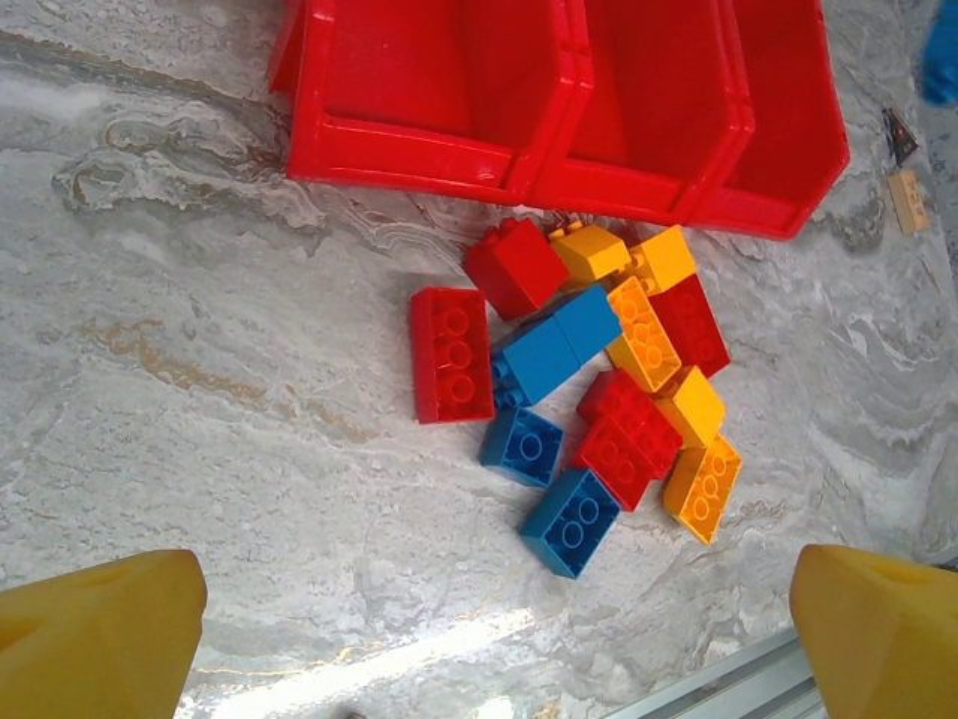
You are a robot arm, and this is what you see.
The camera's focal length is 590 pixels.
<question>If the robot moves its gripper to the right, does the gripper move toward the blue brick @ x=566, y=528? Answer yes or no.</question>
<answer>yes</answer>
<question>Down or up: in the picture, where is the blue brick @ x=566, y=528 compared with the small blue lego @ x=587, y=318?</question>
<answer>down</answer>
<question>Hey, if someone wanted to slide the small blue lego @ x=587, y=318 so it lines up with the gripper, would they push it right or left in the photo?</question>
<answer>left</answer>
